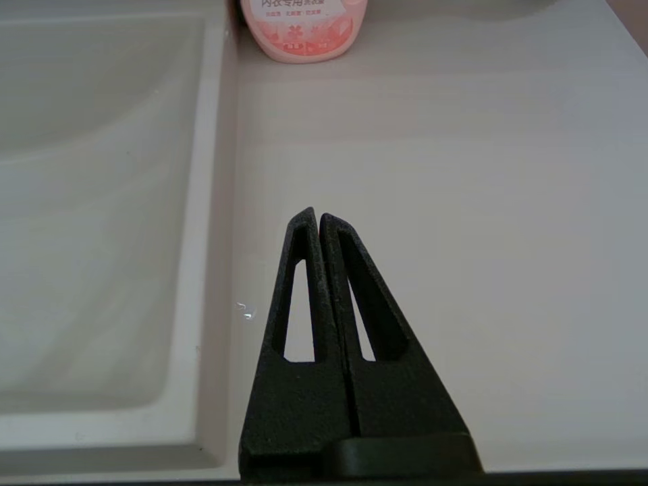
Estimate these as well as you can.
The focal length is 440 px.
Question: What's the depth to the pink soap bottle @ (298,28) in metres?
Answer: 0.282 m

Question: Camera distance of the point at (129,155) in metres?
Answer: 0.304 m

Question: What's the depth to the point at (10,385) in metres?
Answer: 0.220 m

